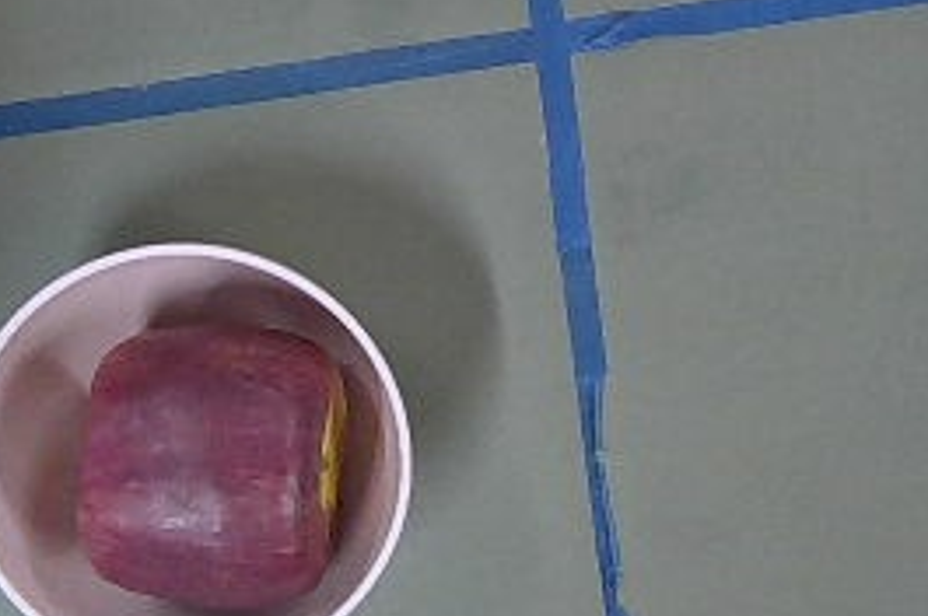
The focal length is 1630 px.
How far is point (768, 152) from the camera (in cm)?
47.8
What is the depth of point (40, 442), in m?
0.45
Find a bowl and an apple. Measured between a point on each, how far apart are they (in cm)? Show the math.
Bowl: at (29, 386), depth ~ 44.6 cm
Apple: at (215, 421), depth ~ 41.8 cm
Difference across the image ~ 5.6 cm
Depth difference = 44.6 - 41.8 = 2.8 cm
Distance = sqrt(difference across the image**2 + depth difference**2) = sqrt(5.6**2 + 2.8**2) = 6.3 cm
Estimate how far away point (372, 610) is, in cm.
49.4
